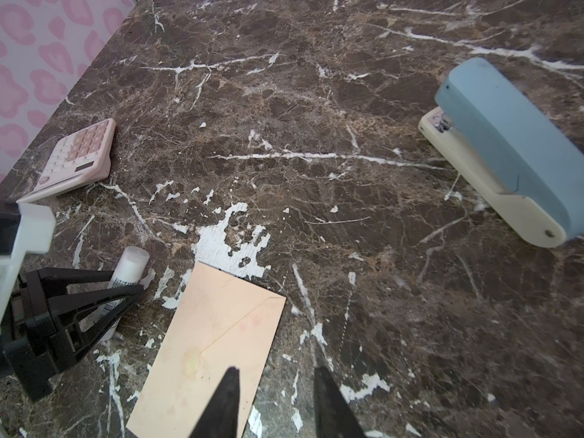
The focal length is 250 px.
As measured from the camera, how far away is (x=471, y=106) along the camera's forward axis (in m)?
0.207

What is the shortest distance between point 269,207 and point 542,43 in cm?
33.5

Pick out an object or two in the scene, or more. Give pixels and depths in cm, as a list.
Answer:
- stapler [518,152]: 19.1 cm

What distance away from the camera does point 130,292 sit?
0.246 meters

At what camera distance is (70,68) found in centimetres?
52.5

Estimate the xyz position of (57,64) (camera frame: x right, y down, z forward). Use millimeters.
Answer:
(-516, -317, 501)

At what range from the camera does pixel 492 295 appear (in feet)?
0.691

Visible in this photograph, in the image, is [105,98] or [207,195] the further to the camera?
[105,98]

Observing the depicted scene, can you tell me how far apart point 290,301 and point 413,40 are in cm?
33.6

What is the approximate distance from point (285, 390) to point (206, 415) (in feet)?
0.578

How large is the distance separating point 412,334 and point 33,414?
15.89 inches

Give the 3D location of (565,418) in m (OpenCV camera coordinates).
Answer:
(0.182, 0.125, 0.178)

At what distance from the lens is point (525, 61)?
0.280 metres

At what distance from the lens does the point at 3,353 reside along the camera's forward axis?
0.172 m

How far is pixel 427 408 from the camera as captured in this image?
0.631 ft

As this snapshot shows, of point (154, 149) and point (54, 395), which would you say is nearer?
point (54, 395)

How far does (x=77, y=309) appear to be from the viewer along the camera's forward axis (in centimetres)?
20.3

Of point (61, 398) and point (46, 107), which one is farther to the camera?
point (46, 107)
